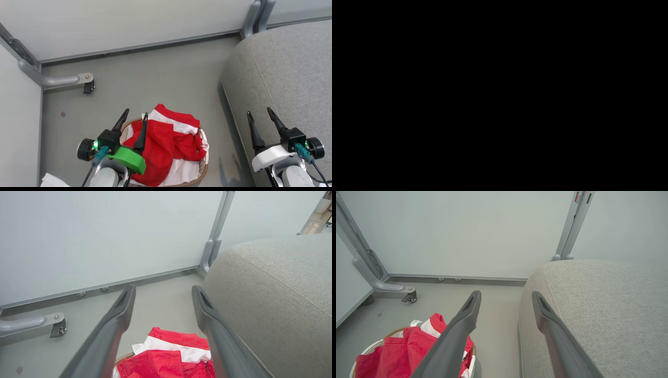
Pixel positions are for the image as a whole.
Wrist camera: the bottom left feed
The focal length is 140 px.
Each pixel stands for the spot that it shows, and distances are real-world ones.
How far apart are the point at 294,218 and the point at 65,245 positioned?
4.910 feet

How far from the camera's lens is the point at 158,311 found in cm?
66.3

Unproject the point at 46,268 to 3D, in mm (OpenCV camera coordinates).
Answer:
(-433, -57, 483)

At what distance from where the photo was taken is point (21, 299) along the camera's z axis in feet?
1.661

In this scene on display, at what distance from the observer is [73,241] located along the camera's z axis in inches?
18.68

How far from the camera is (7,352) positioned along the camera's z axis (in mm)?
440

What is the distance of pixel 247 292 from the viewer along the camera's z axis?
41.9 cm

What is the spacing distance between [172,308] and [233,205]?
0.602m

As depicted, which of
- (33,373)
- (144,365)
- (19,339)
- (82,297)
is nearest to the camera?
(144,365)

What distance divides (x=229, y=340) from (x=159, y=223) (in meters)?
0.593

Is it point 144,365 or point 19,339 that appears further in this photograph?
point 19,339

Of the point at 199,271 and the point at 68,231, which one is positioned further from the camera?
the point at 199,271

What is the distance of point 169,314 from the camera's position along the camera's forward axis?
0.657 m

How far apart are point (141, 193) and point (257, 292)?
0.489m

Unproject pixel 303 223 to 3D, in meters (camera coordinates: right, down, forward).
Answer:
(1.143, -0.507, 1.150)

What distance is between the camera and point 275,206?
2.828 feet

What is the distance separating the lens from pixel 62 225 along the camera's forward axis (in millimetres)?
429

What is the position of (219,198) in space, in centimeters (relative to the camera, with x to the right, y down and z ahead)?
(25.1, -40.0, 64.9)

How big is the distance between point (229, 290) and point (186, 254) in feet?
1.188

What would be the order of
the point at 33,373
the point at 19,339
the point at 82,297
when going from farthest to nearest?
the point at 82,297
the point at 19,339
the point at 33,373

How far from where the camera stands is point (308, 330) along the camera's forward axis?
1.022 ft

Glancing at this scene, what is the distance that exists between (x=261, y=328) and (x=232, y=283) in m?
0.149
